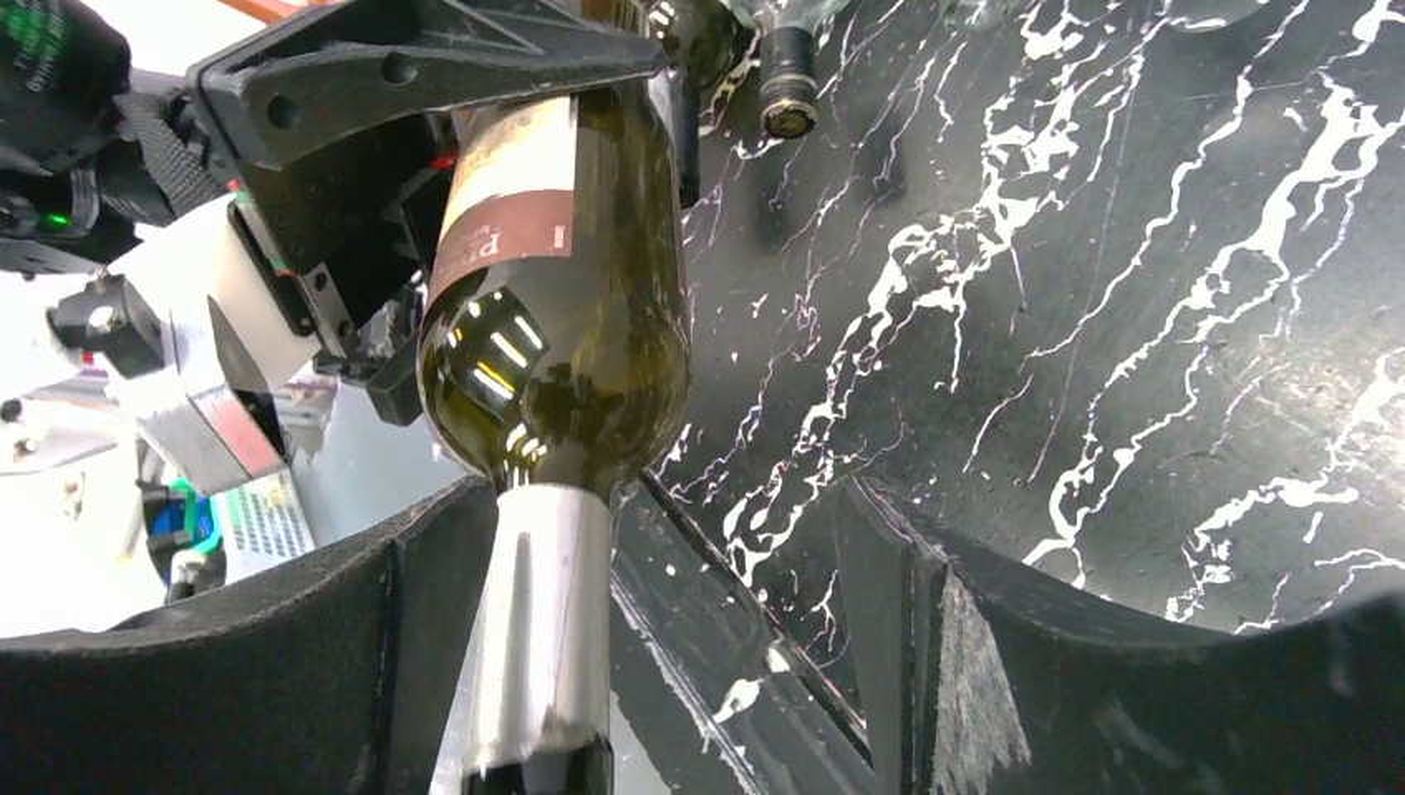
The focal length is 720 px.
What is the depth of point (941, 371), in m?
0.351
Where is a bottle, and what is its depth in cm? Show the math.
Pixel: (554, 373)
Edge pixels: (441, 442), (675, 435)
Apparent span = sqrt((675 - 441)**2 + (442 - 435)**2) = 234 px
Actual span ~ 5.9 cm
Depth = focal length * actual span / apparent span = 720 * 5.9 / 234 = 18.2 cm
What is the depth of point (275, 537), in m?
0.804
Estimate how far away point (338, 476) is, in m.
0.824
